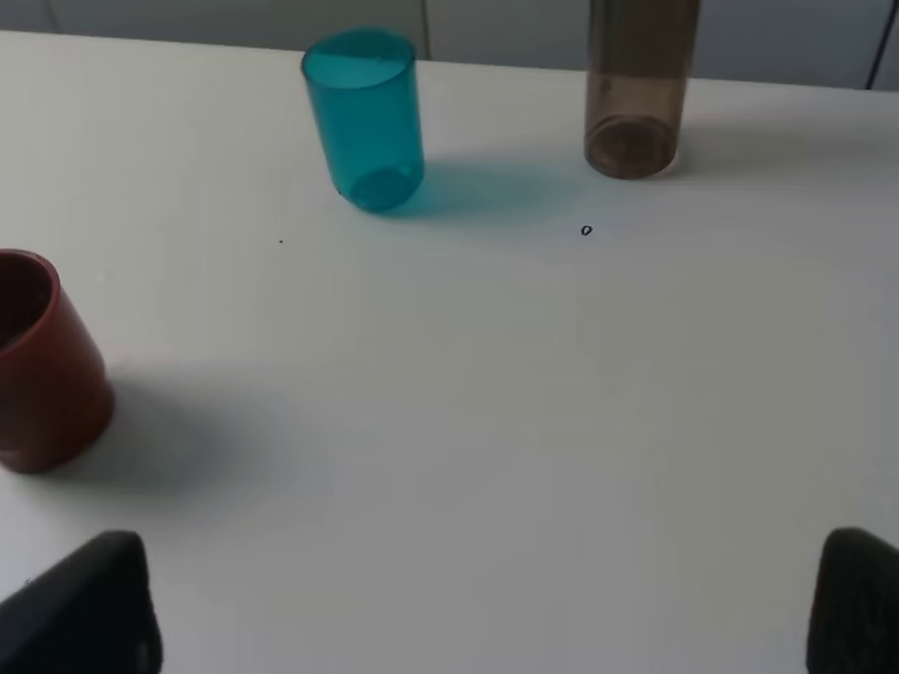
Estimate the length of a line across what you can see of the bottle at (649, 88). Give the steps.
True span ≈ 5.8 cm
Opposite edges: (588, 86), (685, 90)
Apparent span = √((685 − 588)² + (90 − 86)²) = 97 px
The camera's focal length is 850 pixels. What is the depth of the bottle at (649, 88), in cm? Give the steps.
Distance = focal length × true span / apparent span = 850 × 5.8 / 97 = 50.8 cm
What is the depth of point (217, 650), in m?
0.384
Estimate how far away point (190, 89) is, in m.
0.667
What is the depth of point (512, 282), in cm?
51.9
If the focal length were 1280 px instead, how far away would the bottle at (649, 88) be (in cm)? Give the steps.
Distance = focal length × true span / apparent span = 1280 × 5.8 / 97 = 76.5 cm
